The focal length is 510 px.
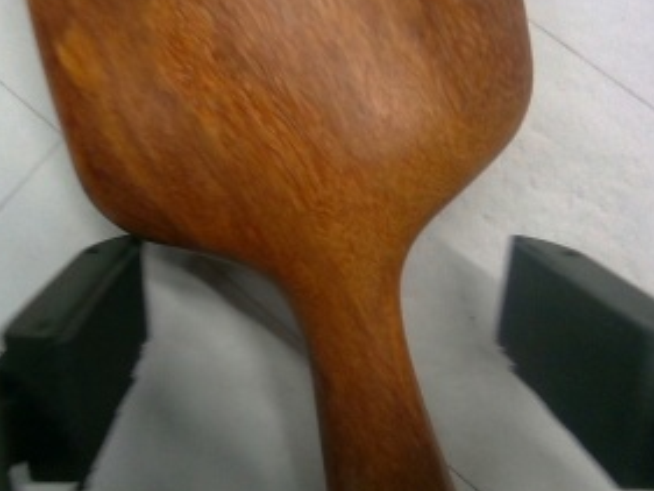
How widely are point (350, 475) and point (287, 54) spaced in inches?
2.40

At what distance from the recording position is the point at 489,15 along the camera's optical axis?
0.075 m

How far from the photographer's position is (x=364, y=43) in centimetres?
7.0

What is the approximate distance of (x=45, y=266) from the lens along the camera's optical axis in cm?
11.1

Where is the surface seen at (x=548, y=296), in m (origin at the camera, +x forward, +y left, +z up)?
(0.081, -0.033, -0.008)

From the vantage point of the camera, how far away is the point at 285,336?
0.114 m

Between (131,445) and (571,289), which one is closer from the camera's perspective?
(571,289)

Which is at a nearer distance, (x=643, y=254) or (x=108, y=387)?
(x=108, y=387)

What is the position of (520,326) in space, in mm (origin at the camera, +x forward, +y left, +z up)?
(89, -32, -14)

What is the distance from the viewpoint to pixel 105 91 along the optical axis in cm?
6.8

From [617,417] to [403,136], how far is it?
46mm

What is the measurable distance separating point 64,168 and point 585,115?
12.5 cm

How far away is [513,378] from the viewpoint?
0.382 ft

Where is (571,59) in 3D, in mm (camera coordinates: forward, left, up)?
(127, -58, 45)

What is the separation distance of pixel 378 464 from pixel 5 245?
96mm

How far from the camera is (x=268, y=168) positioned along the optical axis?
70 millimetres

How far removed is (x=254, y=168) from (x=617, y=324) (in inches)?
2.01

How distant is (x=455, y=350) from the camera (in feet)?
0.381

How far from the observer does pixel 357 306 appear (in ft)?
0.243

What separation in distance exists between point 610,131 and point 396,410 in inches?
3.60

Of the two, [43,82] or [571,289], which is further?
[43,82]
